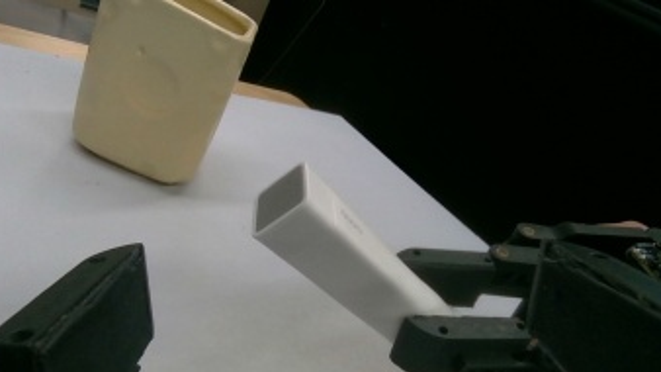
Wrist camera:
the white plastic tube near (x=311, y=230)_width: 22 millimeters
Euclidean the cup near (x=169, y=46)–the white plastic tube near (x=311, y=230): 168 millimeters
depth reading for the cup near (x=169, y=46): 225 millimeters
